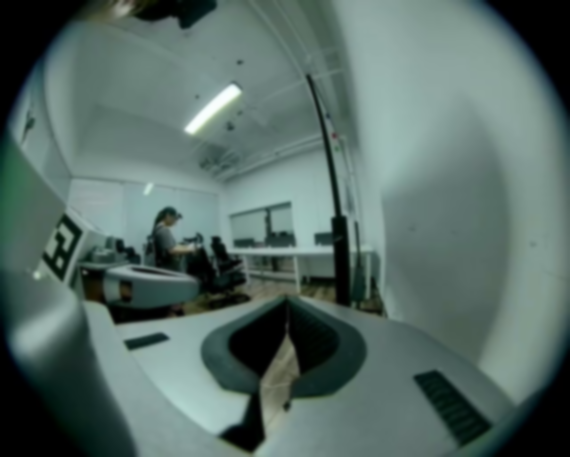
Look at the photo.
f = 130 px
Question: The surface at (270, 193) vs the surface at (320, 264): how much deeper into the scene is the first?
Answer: Around 0.58 m

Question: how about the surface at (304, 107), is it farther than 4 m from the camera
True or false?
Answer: False

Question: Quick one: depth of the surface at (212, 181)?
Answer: Around 3.55 m

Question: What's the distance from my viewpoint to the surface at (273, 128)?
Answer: Around 2.80 m

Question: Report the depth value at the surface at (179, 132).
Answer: Around 2.42 m

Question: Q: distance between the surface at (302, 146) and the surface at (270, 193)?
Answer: Around 1.29 m

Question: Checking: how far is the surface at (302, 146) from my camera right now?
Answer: Around 2.57 m

